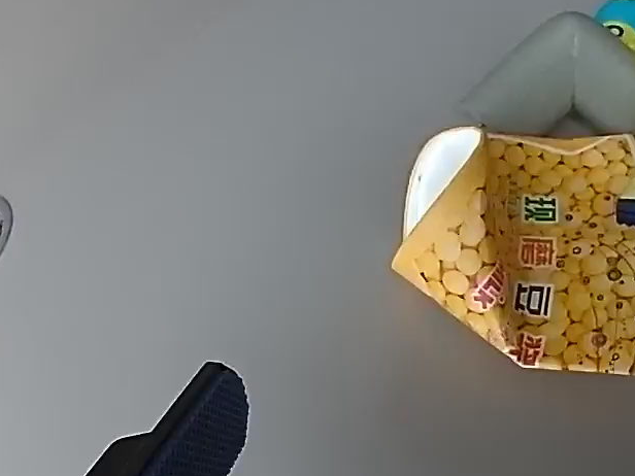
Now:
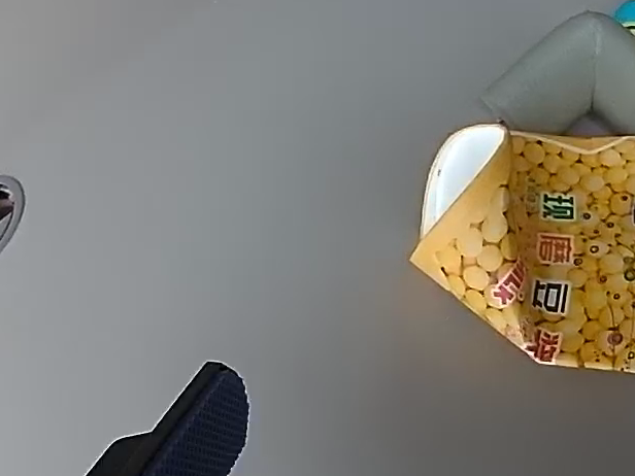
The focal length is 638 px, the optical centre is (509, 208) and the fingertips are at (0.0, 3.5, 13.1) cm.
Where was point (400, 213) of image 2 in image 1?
[382, 220]
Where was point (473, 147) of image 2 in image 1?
[451, 151]
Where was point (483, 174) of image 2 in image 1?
[460, 177]
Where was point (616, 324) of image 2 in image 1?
[600, 325]
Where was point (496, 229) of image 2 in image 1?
[474, 232]
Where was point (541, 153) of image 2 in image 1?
[522, 155]
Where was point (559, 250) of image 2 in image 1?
[541, 253]
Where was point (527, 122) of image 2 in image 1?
[507, 125]
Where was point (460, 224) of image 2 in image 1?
[437, 228]
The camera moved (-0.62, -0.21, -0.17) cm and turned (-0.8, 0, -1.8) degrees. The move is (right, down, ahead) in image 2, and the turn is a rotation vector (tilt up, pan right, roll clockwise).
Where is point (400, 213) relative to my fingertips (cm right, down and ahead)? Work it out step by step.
Match in image 1: (382, 220)
Lens distortion: small
Corrected for the turn = (382, 220) rotated by (0.8, 0, 1.8) degrees = (382, 207)
Disparity in x = 382 - 400 = -18 px
Pixels from centre = 382 - 509 = -127 px
Depth = (focal length * move right - pixels from centre * move ahead) / disparity = (638 * (-0.62) - (-127) * (-0.17)) / (-18) = (-395.56 - 21.59) / (-18) = -417.15 / (-18) = 23.2 cm
Right of the camera = (x - centre x) * depth / focal length = (400 - 509) * 23.2 / 638 = -4.0 cm
Down from the camera = (y - centre y) * depth / focal length = (213 - 208) * 23.2 / 638 = 0.2 cm
From the fingertips = (right, down, depth) - fingertips = (-4.0, 0.2, 23.2) - (0.0, 3.5, 13.1) = (-4.0, -3.3, 10.1) cm
Between the fingers? no
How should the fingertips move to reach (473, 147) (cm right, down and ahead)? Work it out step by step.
Match in image 1: (451, 151)
Lens distortion: small
Corrected for the turn = (451, 151) rotated by (0.8, 0, 1.8) degrees = (453, 140)
Disparity in x = 453 - 473 = -20 px
Pixels from centre = 453 - 509 = -56 px
Depth = (focal length * move right - pixels from centre * move ahead) / disparity = (638 * (-0.62) - (-56) * (-0.17)) / (-20) = (-395.56 - 9.52) / (-20) = -405.08 / (-20) = 20.3 cm
Right of the camera = (x - centre x) * depth / focal length = (473 - 509) * 20.3 / 638 = -1.1 cm
Down from the camera = (y - centre y) * depth / focal length = (147 - 208) * 20.3 / 638 = -1.9 cm
From the fingertips = (right, down, depth) - fingertips = (-1.1, -1.9, 20.3) - (0.0, 3.5, 13.1) = (-1.1, -5.4, 7.2) cm
Between the fingers? no
